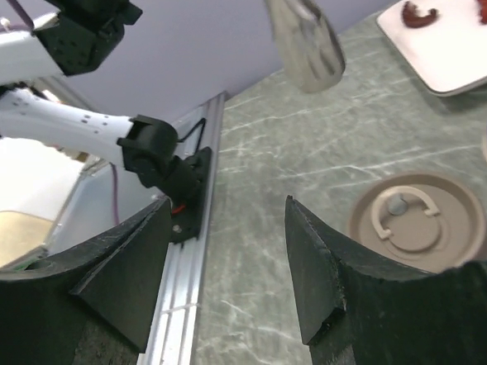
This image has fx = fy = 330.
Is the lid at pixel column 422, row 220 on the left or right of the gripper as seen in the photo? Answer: right
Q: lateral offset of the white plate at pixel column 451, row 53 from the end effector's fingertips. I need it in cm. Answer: right 26.8 centimetres
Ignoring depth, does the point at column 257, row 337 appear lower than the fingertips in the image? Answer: yes
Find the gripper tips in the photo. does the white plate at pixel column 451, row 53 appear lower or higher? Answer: higher
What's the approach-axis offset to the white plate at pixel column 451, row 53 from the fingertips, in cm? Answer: approx. 28.2 centimetres
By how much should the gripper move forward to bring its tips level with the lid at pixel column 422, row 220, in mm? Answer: approx. 64 millimetres
